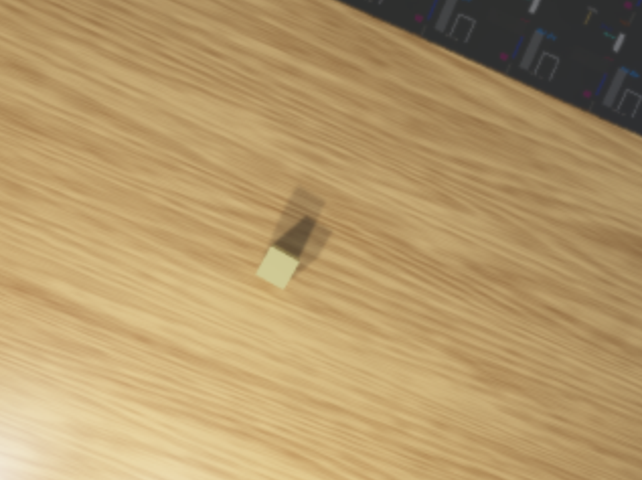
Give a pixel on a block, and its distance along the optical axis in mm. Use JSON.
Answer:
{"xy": [278, 266], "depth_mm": 384}

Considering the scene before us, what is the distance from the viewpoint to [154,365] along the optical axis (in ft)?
1.349

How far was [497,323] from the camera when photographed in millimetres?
418

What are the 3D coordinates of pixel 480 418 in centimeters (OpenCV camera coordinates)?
(13.0, 14.5, 42.5)

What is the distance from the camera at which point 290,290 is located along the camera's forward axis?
0.410 meters

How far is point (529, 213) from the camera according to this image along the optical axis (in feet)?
1.350

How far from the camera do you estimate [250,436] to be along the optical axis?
16.49 inches

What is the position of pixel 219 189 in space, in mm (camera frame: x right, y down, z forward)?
(-78, -38, 401)

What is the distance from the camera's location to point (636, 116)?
1047mm

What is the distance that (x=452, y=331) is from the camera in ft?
1.370

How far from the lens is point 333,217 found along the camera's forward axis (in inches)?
15.99
